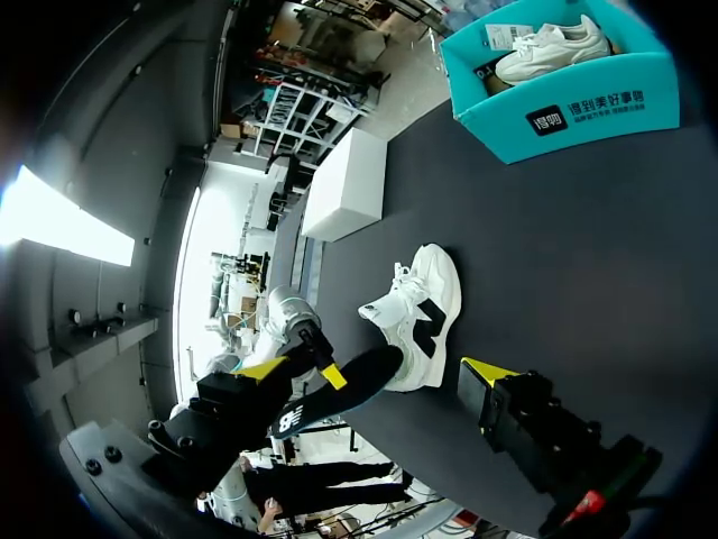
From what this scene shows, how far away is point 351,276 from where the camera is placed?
0.81m

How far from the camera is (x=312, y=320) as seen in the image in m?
0.48

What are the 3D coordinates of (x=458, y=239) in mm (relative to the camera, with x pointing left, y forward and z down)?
(-165, 448, -73)

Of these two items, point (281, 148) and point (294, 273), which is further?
point (281, 148)

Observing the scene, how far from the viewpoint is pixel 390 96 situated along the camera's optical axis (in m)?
2.43

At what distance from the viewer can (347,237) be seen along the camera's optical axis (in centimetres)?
88.3

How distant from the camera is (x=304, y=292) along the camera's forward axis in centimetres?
127.7

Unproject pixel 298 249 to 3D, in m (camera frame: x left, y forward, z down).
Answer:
(0.519, 1.530, -0.180)

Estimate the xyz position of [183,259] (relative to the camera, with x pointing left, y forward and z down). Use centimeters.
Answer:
(374.6, 346.0, -32.1)

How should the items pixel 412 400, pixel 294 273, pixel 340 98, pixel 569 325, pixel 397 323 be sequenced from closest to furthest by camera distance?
pixel 569 325, pixel 397 323, pixel 412 400, pixel 294 273, pixel 340 98

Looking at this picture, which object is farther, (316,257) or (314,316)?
(316,257)

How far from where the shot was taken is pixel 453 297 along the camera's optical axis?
0.41m

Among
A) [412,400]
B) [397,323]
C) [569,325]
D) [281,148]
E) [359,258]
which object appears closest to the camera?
[569,325]

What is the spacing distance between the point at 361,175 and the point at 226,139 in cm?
520.3

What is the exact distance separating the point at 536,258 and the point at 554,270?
0.04 m

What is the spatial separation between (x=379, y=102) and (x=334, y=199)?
2982mm

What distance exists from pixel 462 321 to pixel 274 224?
13.229 feet

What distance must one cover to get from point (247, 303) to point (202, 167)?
303.4cm

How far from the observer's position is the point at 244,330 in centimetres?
383.6

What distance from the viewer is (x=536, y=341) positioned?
0.935 feet

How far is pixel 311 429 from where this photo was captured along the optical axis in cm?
169.8

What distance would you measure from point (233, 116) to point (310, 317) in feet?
16.09

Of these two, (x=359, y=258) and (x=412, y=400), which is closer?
(x=412, y=400)
